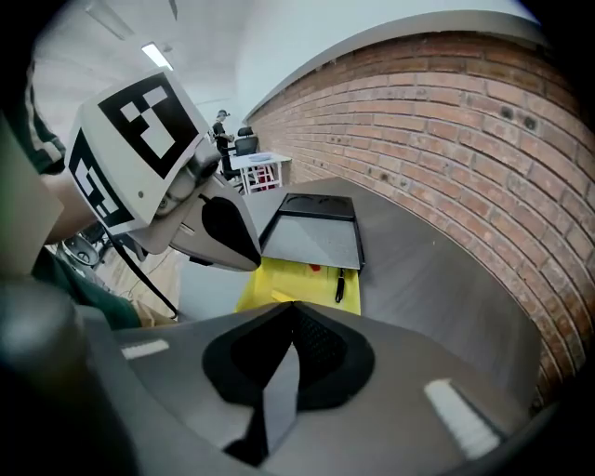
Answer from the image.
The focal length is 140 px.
Is the point at 189,246 nearer to the point the photo was taken from than the point at 299,229? (yes/no) -> Yes
What is the distance between the point at 189,246 and the point at 289,214, measured point to point, in centimetres? -> My estimate is 28.5 centimeters.
The point at 289,214 or the point at 307,108, farther from camera? -> It would be the point at 307,108.
Estimate how far from the lens the point at 217,310 is. Give it in centimetres. -> Close to 23.7 centimeters.
Would you say the point at 303,222 sits under 83 centimeters away from the camera? (yes/no) -> Yes
Does the point at 274,237 lie beyond 13 centimeters of the camera? (yes/no) -> Yes
